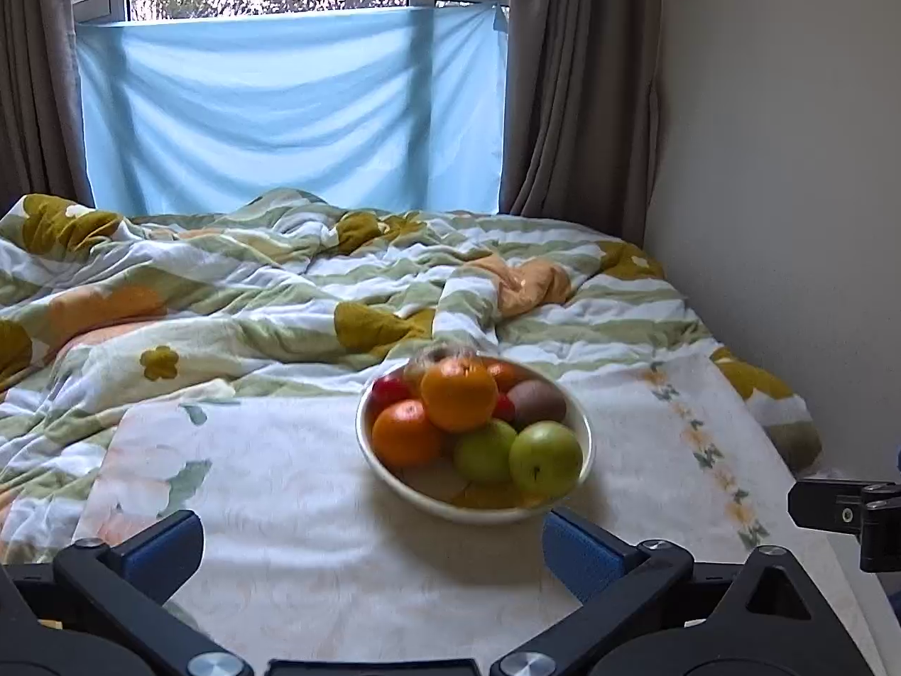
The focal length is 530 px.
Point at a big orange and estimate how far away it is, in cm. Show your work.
Location: (461, 393)
Edges: (446, 358), (474, 428)
Size in the image = √((474 − 446)² + (428 − 358)²) = 75 px
Real size ≈ 5.5 cm
Depth = focal length × real size / size in the image = 530 × 5.5 / 75 = 38.9 cm
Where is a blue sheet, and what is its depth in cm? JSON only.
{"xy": [354, 107], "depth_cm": 141.4}
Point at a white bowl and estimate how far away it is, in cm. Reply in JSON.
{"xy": [456, 518], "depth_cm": 36.4}
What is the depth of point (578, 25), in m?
1.087
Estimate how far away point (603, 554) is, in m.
0.103
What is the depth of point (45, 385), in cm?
82.6
